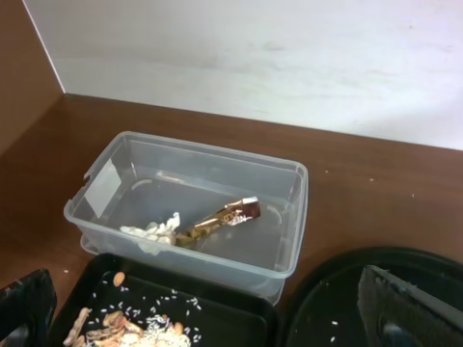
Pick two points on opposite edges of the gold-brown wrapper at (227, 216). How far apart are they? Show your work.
True size ≈ 14.0 cm
Opposite edges: (177, 237), (258, 204)
Size in pixels = √((258 − 177)² + (237 − 204)²) = 87 px
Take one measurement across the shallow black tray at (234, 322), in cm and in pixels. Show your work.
True size ≈ 26.4 cm
Opposite edges: (67, 300), (265, 300)
Size in pixels = 265 − 67 = 198 px
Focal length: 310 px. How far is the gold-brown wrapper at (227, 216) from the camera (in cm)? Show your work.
Depth = focal length × true size ÷ size in pixels = 310 × 14.0 ÷ 87 = 49.9 cm
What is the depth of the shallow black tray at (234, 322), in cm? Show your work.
Depth = focal length × true size ÷ size in pixels = 310 × 26.4 ÷ 198 = 41.3 cm
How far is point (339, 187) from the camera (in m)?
0.567
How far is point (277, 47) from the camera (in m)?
0.571
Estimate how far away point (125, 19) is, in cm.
61.4
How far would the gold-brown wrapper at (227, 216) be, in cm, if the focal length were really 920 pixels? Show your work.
Depth = focal length × true size ÷ size in pixels = 920 × 14.0 ÷ 87 = 148.0 cm
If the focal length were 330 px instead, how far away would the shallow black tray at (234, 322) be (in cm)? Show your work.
Depth = focal length × true size ÷ size in pixels = 330 × 26.4 ÷ 198 = 44.0 cm
